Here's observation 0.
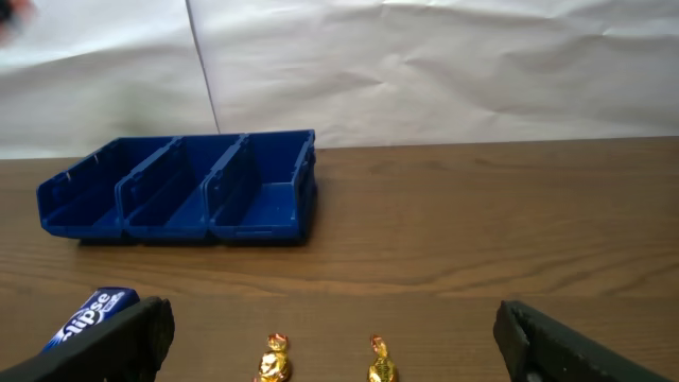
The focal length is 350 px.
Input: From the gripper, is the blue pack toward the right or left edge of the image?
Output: left
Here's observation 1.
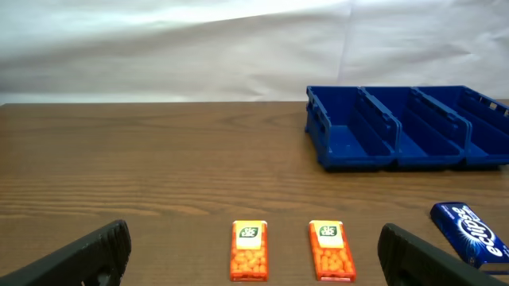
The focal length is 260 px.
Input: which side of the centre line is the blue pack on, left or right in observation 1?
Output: right
